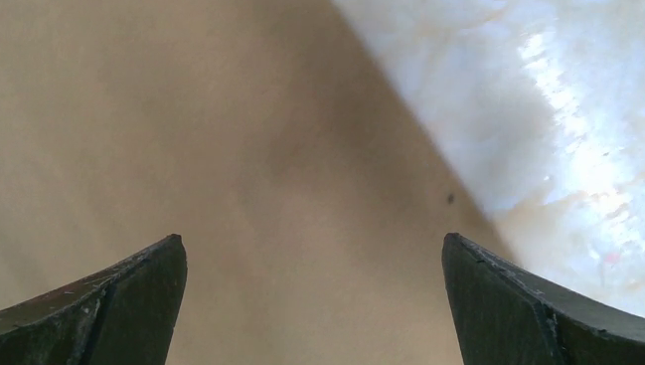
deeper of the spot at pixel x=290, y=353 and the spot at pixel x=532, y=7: spot at pixel x=290, y=353
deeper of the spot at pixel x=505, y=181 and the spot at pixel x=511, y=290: spot at pixel x=505, y=181
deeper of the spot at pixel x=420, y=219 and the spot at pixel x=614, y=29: spot at pixel x=420, y=219
